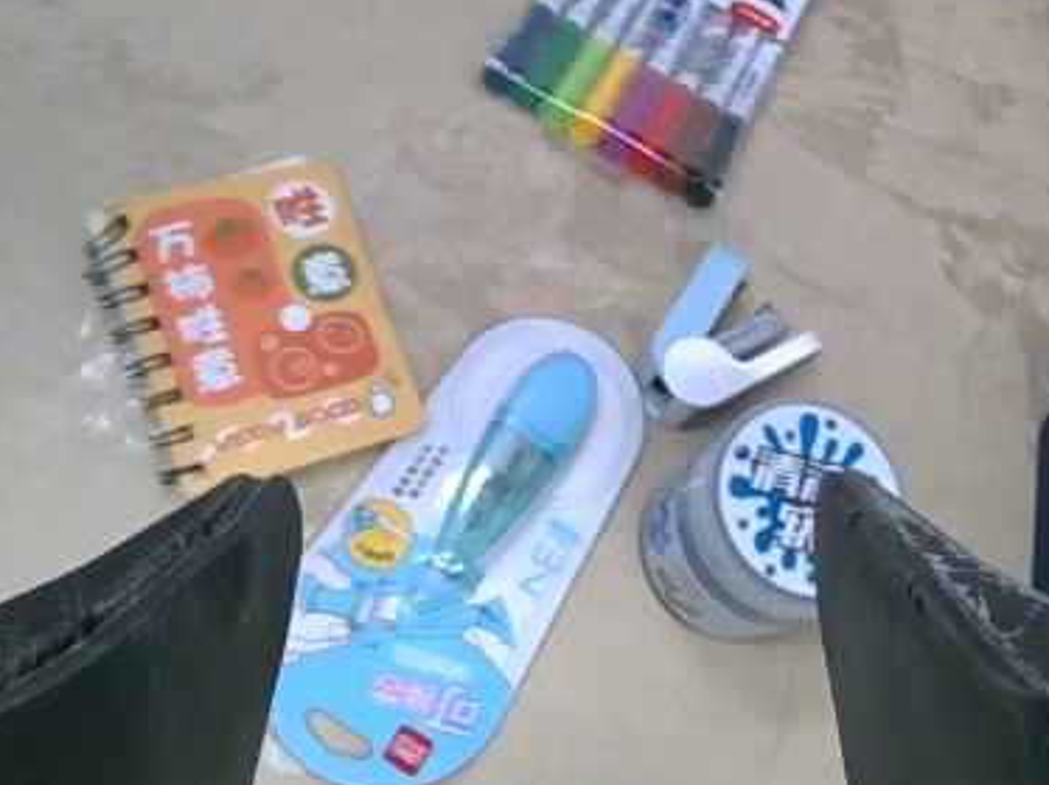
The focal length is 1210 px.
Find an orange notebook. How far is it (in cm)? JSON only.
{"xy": [228, 273], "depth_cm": 39.8}
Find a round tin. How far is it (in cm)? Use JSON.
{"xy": [725, 525], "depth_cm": 34.9}
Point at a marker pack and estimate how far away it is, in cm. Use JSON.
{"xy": [643, 49], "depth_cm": 47.8}
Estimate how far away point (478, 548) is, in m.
0.386
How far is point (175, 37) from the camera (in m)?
0.438
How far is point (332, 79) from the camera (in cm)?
44.9
